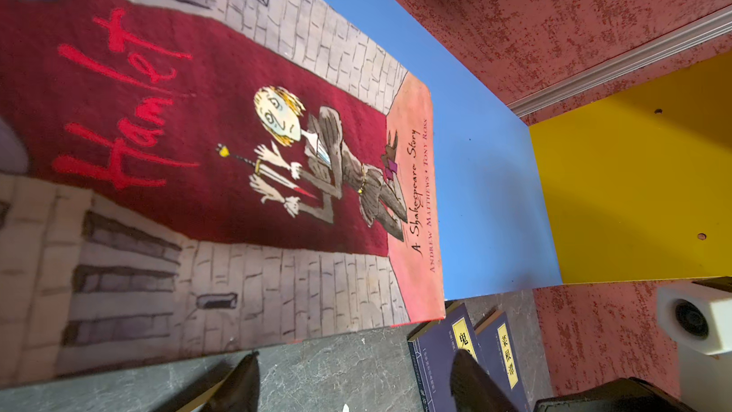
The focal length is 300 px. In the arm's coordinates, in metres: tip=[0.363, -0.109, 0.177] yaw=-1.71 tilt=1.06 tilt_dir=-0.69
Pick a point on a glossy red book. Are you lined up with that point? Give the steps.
Glossy red book: pixel (208, 138)
Going straight down, the gripper lands at: (314, 365)
Gap right in the picture ≈ -0.048 m
Gap up in the picture ≈ 0.064 m
Picture right, in the arm's axes = (cos(yaw), sin(yaw)) = (cos(-1.71), sin(-1.71)) = (-0.139, -0.990)
Picture up, in the arm's axes = (-sin(yaw), cos(yaw)) = (0.990, -0.139)
Move = gap right · picture right + gap up · picture up = -0.048 · (-0.139, -0.990) + 0.064 · (0.990, -0.139) = (0.070, 0.039) m
Target = tip + move = (0.363, -0.109) + (0.070, 0.039) = (0.433, -0.070) m
Distance to move = √(0.070² + 0.039²) = 0.080 m
Lined up (within 0.02 m)? 0.080 ≥ 0.02, so no
